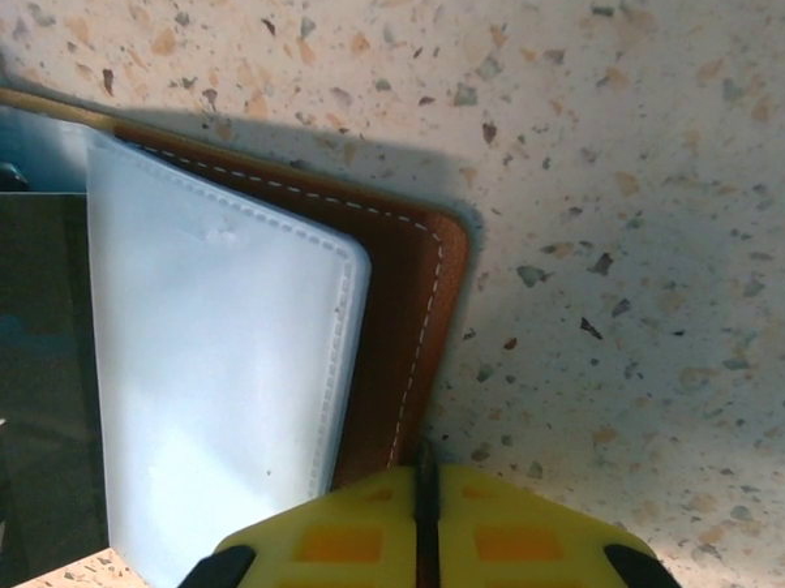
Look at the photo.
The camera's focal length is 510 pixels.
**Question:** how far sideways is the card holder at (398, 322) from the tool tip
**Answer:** Around 0.005 m to the left.

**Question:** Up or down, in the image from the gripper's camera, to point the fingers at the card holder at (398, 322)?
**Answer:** Looks like up.

